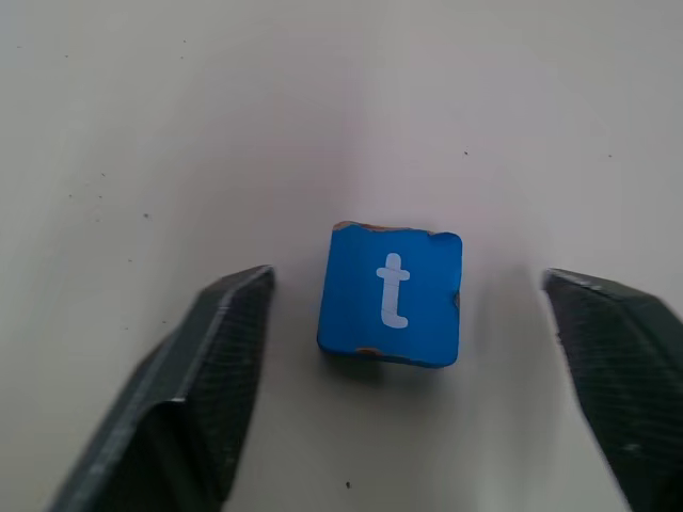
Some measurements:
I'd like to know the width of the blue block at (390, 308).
roughly 31 millimetres
